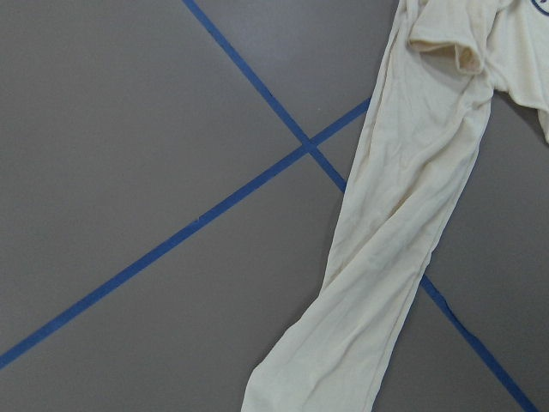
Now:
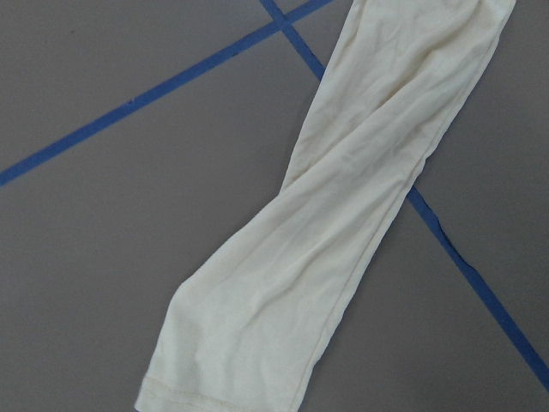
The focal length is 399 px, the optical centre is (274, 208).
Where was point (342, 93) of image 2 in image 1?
[362, 203]
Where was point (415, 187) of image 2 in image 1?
[425, 275]
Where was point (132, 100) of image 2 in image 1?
[198, 220]
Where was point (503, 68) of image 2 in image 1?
[483, 171]
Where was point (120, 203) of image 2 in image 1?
[197, 306]
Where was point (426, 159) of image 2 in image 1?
[432, 252]
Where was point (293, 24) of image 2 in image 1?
[318, 146]
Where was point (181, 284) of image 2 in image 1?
[253, 369]
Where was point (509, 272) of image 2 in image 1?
[502, 338]
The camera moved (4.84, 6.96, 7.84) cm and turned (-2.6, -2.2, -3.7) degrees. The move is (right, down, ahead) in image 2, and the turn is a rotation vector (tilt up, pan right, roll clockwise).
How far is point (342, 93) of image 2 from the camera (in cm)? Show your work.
In image 1: (362, 203)
Lens distortion: small
With the camera's turn undone = (362, 203) rotated by (2.6, 2.2, 3.7) degrees = (379, 191)
Disparity in y = 191 - 93 = 98 px
Pixels from centre = 191 - 208 = -17 px
Depth = (focal length · move down - pixels from centre · move ahead) / disparity = (399 · 6.96 - (-17) · 7.84) / 98 = (2777.04 - (-133.28)) / 98 = 2910.32 / 98 = 29.7 cm
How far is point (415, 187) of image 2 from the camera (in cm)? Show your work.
In image 1: (425, 275)
Lens distortion: small
With the camera's turn undone = (425, 275) rotated by (2.6, 2.2, 3.7) degrees = (437, 268)
Disparity in y = 268 - 187 = 81 px
Pixels from centre = 268 - 208 = 60 px
Depth = (focal length · move down - pixels from centre · move ahead) / disparity = (399 · 6.96 - 60 · 7.84) / 81 = (2777.04 - 470.4) / 81 = 2306.64 / 81 = 28.5 cm
